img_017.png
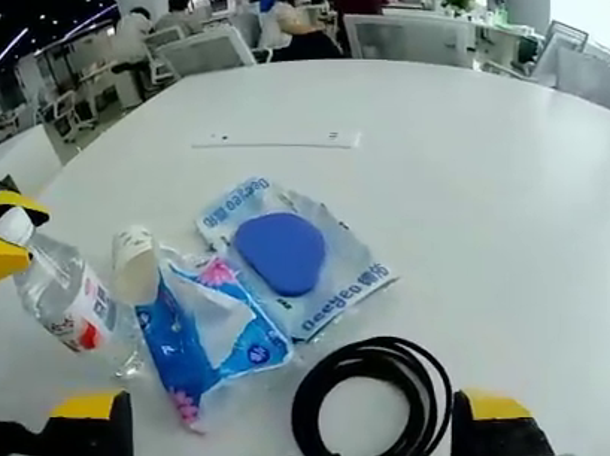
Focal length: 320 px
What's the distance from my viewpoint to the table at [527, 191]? 37.6 cm.
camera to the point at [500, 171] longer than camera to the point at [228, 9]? No.
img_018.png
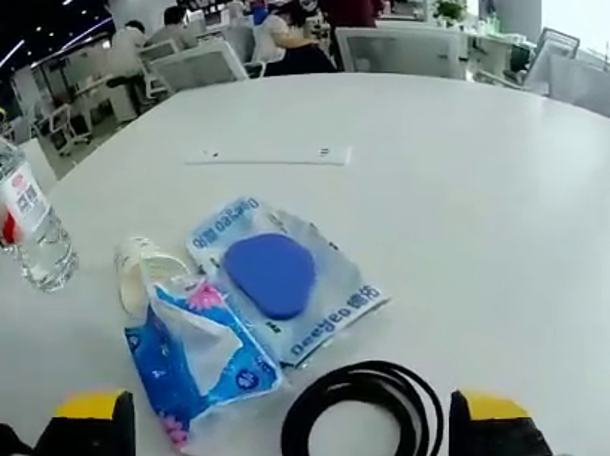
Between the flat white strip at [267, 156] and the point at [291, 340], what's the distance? 36.8 cm.
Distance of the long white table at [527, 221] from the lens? 34.6 cm.
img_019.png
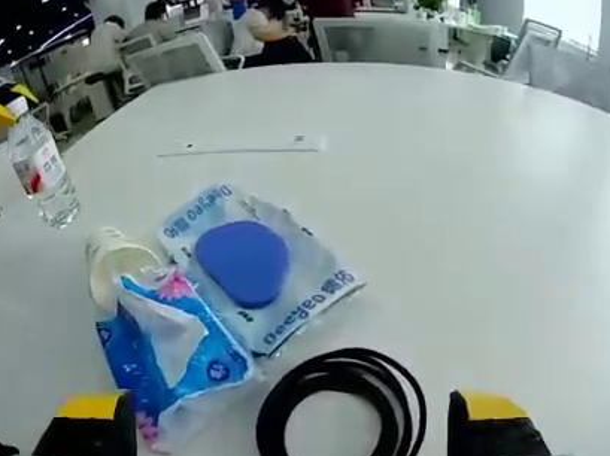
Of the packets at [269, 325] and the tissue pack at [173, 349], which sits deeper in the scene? The packets.
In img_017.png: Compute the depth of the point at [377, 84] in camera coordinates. 72.9 cm.
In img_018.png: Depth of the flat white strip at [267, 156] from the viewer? 54.0 cm.
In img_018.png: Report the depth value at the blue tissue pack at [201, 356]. 19.7 cm.
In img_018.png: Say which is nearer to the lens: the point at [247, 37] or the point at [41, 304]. The point at [41, 304].
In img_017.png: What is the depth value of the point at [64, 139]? 322.8 cm.
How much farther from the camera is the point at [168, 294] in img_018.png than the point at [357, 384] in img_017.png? 4.4 cm.
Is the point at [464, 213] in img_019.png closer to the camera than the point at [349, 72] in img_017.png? Yes.
